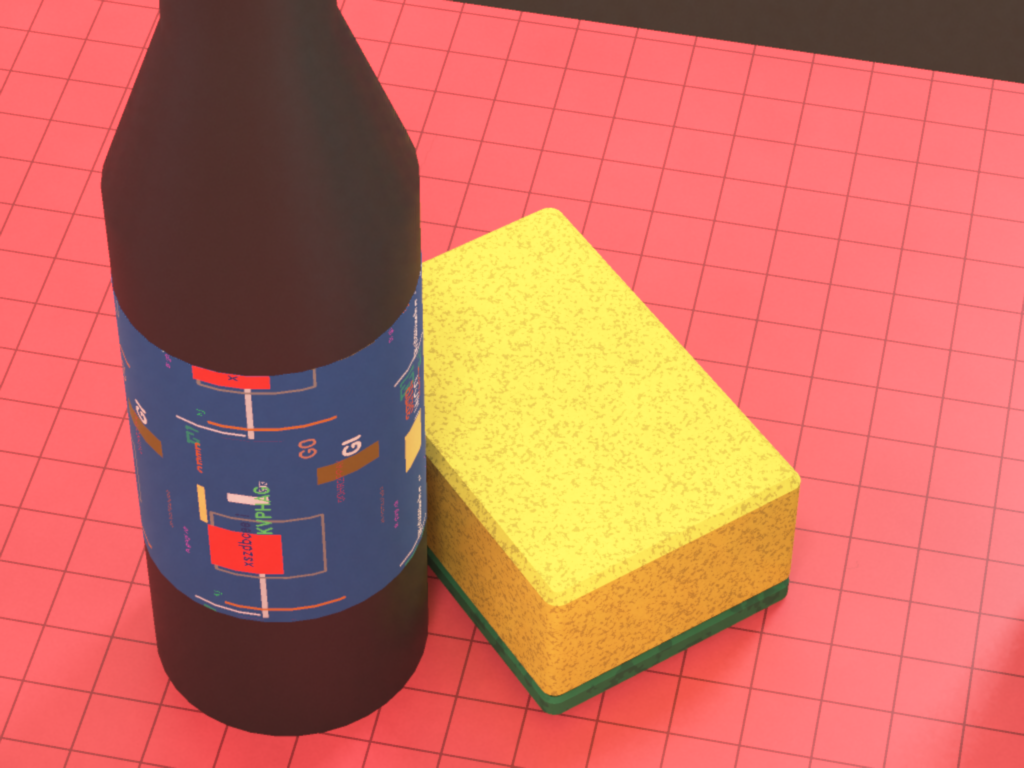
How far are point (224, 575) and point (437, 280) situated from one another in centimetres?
10.4

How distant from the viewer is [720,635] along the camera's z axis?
28.00 inches

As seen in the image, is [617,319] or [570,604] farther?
[617,319]

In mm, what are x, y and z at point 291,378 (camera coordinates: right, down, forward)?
(-41, -1, 608)

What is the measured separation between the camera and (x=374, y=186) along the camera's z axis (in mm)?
592

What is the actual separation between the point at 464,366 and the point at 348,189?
0.127m

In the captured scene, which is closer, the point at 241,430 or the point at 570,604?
the point at 241,430

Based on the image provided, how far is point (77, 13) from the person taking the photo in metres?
0.846

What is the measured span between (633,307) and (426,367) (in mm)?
49

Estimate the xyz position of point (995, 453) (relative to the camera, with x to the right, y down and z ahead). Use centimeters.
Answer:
(11.2, 1.6, 74.7)

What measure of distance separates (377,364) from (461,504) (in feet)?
0.252

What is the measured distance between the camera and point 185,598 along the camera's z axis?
0.668 m

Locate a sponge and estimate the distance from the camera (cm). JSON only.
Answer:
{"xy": [586, 468], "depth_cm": 68.9}

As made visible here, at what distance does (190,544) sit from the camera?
65.2cm

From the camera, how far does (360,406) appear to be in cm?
62.3

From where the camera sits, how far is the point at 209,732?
0.693 meters

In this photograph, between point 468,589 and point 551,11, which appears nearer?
point 468,589

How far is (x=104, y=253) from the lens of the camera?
2.585 ft
